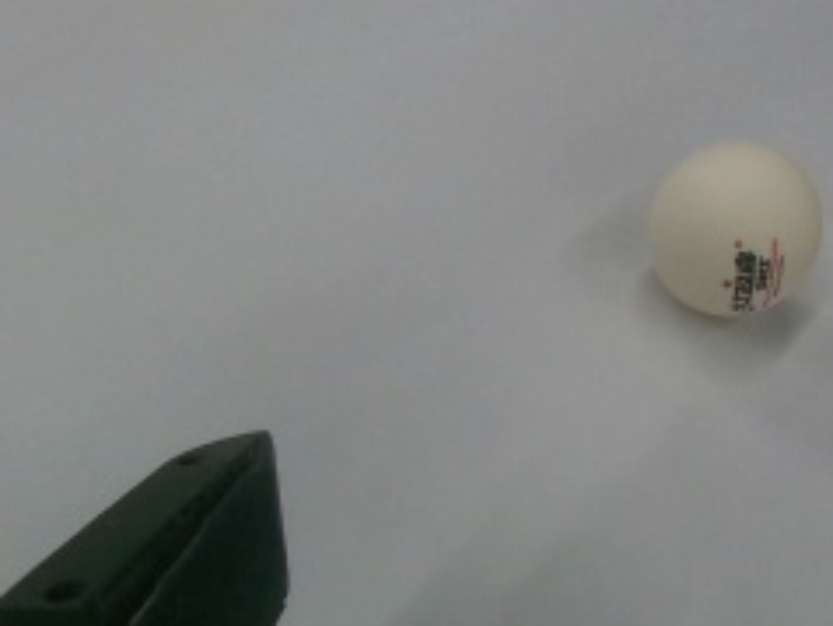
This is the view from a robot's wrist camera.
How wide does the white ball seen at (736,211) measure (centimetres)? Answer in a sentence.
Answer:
The white ball seen at (736,211) measures 3.7 cm across.
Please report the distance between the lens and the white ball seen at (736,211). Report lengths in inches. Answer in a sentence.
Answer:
Measured from the camera, the white ball seen at (736,211) is 6.3 in away.
